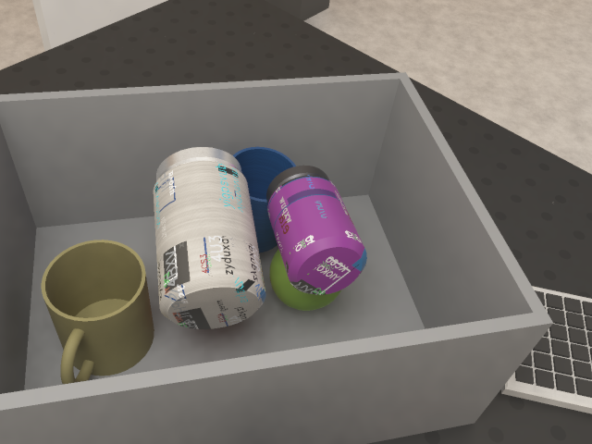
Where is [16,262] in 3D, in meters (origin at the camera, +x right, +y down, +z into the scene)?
(-0.254, 0.037, 0.533)

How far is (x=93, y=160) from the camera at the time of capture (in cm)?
58.4

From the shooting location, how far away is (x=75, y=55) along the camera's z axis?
2.807ft

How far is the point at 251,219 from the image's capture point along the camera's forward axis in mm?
484

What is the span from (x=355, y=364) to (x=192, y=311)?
0.440 ft

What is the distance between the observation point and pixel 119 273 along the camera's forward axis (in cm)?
54.8

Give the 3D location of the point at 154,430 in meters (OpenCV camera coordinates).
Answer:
(-0.096, 0.142, 0.400)

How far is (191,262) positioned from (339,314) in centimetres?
21.7

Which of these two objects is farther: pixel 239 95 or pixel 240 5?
pixel 240 5

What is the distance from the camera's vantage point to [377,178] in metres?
0.682

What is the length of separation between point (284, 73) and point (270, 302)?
1.337 feet

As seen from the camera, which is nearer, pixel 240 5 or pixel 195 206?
pixel 195 206

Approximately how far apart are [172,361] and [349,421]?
0.583 ft

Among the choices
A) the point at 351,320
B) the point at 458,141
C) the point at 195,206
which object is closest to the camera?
the point at 195,206

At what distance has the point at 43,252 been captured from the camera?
61.4cm

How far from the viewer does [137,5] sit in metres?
1.514

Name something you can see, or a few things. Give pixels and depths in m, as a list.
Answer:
- jar (205, 240): 0.440 m
- mug (96, 293): 0.567 m

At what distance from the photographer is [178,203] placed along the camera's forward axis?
18.21 inches
